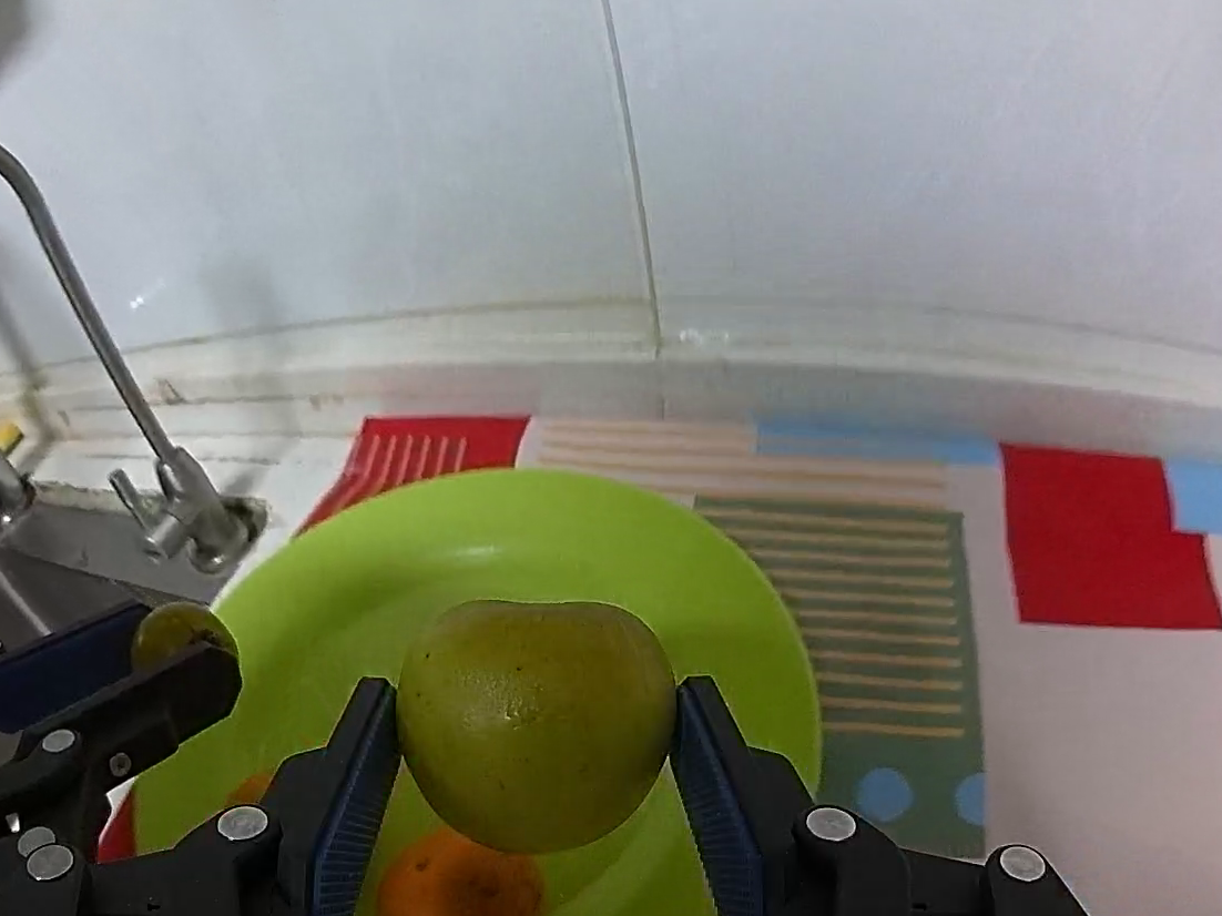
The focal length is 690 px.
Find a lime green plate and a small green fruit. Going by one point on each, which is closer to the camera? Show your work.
Lime green plate: at (331, 613), depth ≈ 25.4 cm
Small green fruit: at (533, 713), depth ≈ 9.8 cm
Comparison: 9.8 < 25.4
Closer to the camera: small green fruit
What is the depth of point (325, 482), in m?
0.34
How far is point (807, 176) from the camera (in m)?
0.22
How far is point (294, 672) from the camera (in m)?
0.24
